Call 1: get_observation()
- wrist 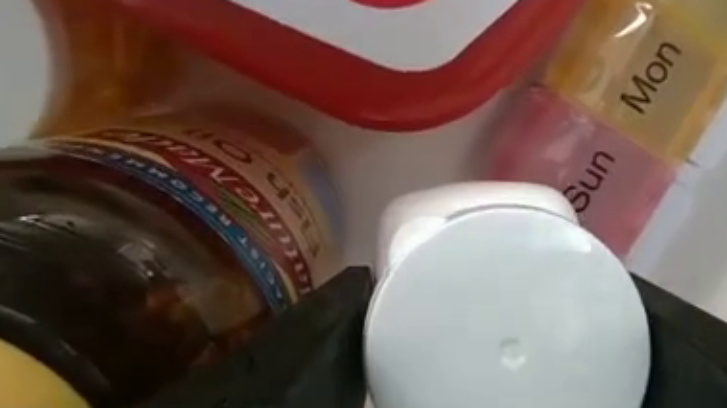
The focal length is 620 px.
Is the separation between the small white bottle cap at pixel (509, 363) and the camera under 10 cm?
yep

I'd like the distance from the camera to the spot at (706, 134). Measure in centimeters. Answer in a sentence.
It's about 16.0 cm away.

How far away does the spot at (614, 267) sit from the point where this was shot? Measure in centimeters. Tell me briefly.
Roughly 7.9 cm.

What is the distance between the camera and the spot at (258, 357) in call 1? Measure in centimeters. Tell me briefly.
7.4 cm.

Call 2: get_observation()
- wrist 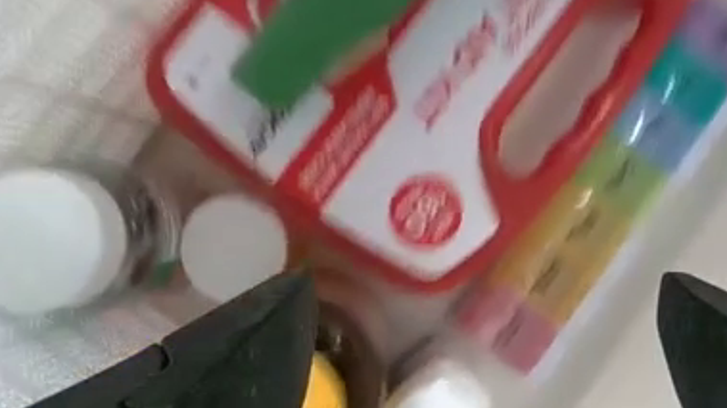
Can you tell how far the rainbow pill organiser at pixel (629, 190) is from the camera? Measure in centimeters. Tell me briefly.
Approximately 31.0 cm.

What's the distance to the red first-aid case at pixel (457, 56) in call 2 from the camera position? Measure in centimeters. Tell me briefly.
25.4 cm or so.

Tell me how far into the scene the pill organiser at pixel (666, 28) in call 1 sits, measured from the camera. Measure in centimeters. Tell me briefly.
Around 15.2 cm.

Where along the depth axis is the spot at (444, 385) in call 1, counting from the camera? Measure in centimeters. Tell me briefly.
About 8.1 cm from the camera.

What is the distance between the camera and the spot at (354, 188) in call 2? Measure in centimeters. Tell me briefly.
Close to 25.3 cm.

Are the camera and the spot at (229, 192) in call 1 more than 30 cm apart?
nope

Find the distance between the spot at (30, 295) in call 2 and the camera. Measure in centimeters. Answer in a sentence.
I'd say 22.6 cm.

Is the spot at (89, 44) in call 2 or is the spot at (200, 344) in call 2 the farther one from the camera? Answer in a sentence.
I think the spot at (89, 44) in call 2.

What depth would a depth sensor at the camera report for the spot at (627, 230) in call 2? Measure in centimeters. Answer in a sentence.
It's 30.9 cm away.

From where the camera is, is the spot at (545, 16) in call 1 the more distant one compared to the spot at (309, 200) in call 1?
nope

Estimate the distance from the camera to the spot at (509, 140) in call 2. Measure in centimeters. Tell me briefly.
Estimated at 26.4 cm.

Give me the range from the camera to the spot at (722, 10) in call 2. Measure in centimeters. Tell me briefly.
Maybe 30.9 cm.

